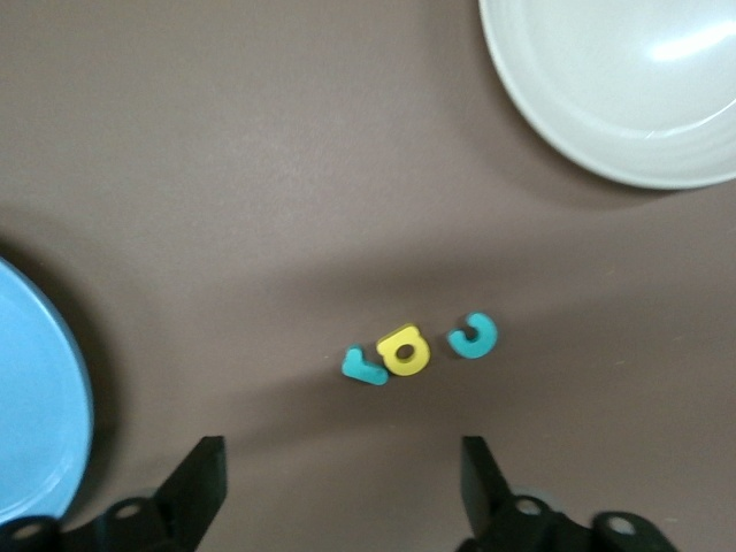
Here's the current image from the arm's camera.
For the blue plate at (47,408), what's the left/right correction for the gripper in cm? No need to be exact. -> 17 cm to the left
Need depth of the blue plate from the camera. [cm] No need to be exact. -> 24 cm
